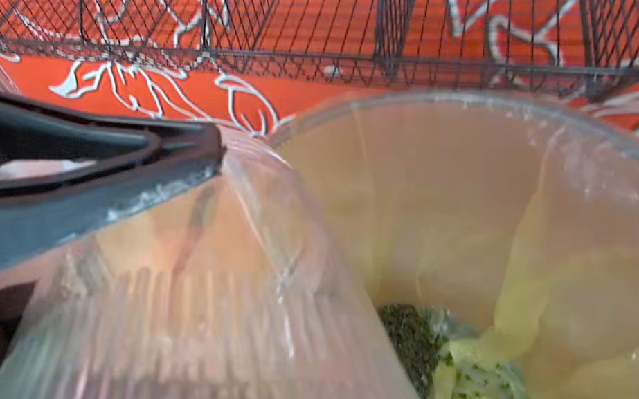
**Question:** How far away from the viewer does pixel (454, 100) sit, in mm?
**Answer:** ~297 mm

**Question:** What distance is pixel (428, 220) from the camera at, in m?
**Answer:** ~0.378 m

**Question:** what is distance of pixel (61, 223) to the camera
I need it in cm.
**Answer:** ~8.2 cm

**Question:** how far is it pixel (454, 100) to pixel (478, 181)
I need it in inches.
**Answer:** ~2.3 in

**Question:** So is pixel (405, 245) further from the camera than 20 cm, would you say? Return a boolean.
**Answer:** true

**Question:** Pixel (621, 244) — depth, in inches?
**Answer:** ~10.9 in

